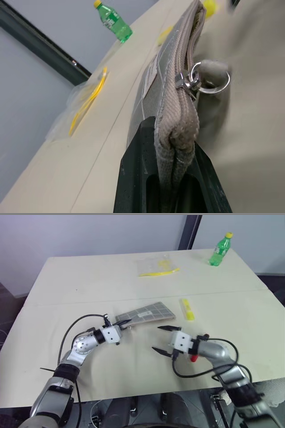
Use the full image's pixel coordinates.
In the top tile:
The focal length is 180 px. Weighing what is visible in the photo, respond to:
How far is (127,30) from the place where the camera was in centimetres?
61.5

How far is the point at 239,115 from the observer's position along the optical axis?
13.0 centimetres

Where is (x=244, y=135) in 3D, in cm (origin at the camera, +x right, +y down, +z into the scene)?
(6.9, 1.9, 11.8)

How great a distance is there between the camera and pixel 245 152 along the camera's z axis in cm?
11.0

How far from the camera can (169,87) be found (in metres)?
0.072

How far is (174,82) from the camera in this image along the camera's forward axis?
0.242 ft

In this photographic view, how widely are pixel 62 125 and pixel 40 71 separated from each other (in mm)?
465

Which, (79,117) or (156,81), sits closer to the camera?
(156,81)

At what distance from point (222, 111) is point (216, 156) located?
0.041m

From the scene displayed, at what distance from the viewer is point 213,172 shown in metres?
0.063

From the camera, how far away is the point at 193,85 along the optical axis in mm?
70

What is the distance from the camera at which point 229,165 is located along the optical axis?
0.363ft

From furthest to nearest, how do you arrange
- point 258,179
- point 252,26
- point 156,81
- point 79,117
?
point 79,117 → point 252,26 → point 156,81 → point 258,179

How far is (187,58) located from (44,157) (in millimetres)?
481

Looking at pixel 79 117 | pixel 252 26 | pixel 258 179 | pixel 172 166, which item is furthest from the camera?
pixel 79 117

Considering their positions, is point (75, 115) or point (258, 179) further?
point (75, 115)

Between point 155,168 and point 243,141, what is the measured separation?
3.25 inches

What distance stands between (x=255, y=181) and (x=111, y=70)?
49.0 cm

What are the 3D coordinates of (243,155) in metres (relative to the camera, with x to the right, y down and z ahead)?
(0.064, 0.030, 0.110)

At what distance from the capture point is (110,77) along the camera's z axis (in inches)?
19.11

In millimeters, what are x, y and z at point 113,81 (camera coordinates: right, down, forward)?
(-73, -63, 442)

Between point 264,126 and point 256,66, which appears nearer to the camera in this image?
point 264,126

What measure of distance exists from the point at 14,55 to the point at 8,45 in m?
0.048
